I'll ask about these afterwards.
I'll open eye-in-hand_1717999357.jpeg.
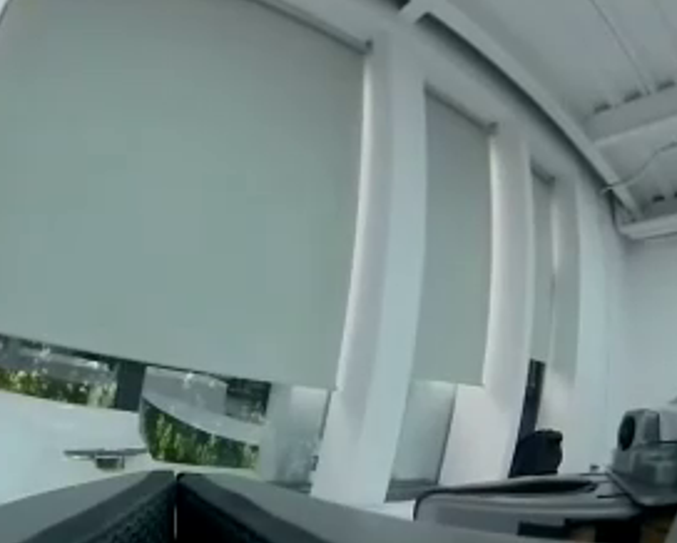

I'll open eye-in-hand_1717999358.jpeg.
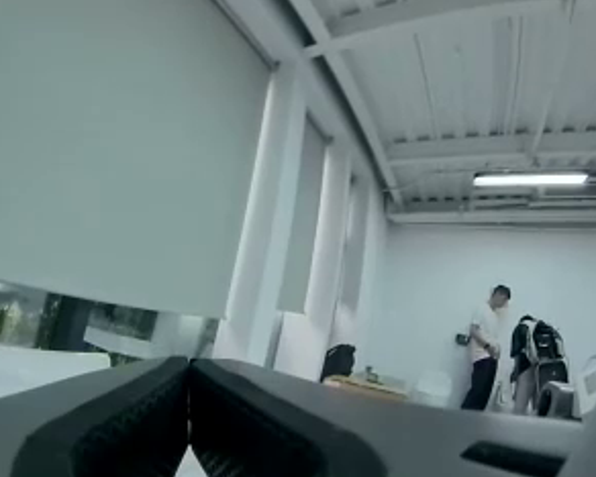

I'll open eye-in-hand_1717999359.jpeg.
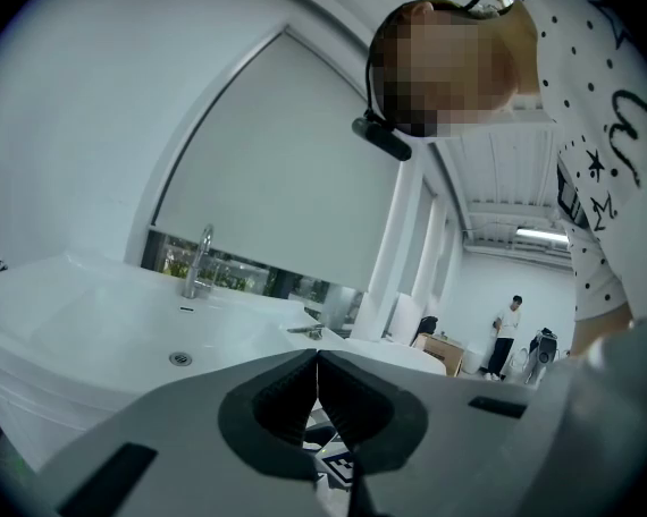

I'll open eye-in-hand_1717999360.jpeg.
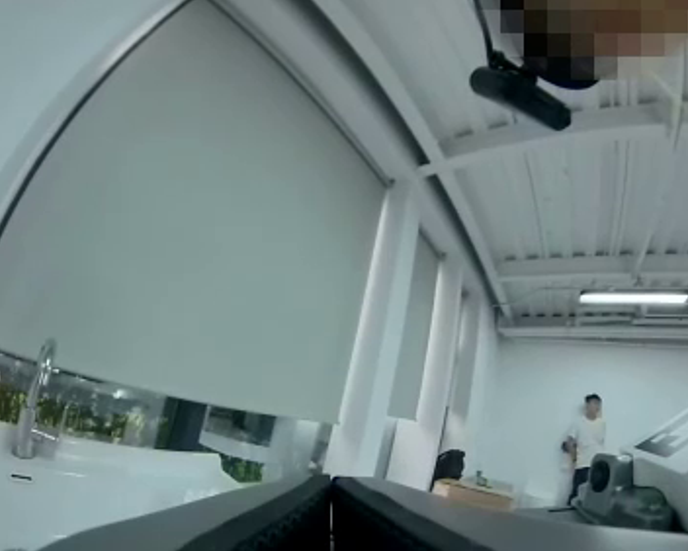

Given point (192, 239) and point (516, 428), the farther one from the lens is point (516, 428).
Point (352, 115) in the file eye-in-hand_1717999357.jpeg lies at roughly 148.0 centimeters from the camera.
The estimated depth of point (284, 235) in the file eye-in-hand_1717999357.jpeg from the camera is 117.8 centimeters.
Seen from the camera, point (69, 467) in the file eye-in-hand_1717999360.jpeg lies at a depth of 37.9 centimeters.
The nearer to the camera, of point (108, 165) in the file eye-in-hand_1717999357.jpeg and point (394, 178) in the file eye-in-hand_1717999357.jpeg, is point (108, 165) in the file eye-in-hand_1717999357.jpeg.
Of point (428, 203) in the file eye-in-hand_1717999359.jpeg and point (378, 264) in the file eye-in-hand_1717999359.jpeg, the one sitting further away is point (428, 203) in the file eye-in-hand_1717999359.jpeg.
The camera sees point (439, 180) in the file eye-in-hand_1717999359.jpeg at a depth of 190.7 centimeters.
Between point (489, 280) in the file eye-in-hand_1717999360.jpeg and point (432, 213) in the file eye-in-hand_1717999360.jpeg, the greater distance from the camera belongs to point (489, 280) in the file eye-in-hand_1717999360.jpeg.
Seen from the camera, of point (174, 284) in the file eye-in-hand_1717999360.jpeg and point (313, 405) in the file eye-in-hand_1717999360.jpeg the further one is point (313, 405) in the file eye-in-hand_1717999360.jpeg.
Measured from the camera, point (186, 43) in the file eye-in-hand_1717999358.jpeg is 114.6 centimeters away.
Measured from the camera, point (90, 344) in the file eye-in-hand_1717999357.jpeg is 71.0 centimeters away.
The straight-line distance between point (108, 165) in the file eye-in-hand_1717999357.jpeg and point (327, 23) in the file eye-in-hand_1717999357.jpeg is 114.3 centimeters.
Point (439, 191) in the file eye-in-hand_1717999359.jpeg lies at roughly 209.4 centimeters from the camera.
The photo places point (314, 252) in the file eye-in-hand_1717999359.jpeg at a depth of 107.7 centimeters.
